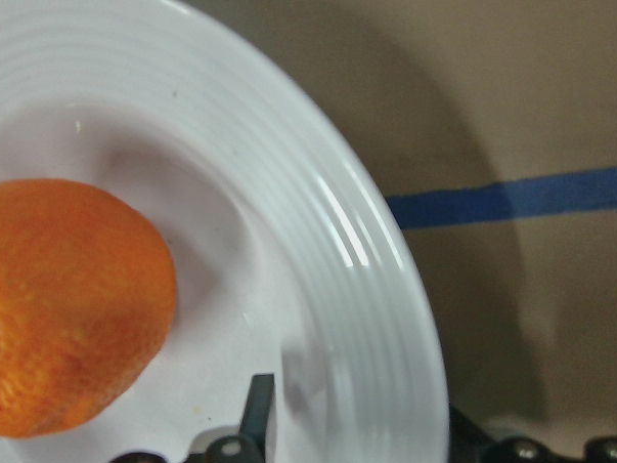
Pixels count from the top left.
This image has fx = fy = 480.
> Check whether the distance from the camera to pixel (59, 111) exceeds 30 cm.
no
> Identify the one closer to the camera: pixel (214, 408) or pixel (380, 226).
pixel (380, 226)
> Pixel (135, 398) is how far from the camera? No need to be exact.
19 cm
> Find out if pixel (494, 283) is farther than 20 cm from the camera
no
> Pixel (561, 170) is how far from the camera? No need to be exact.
12 cm
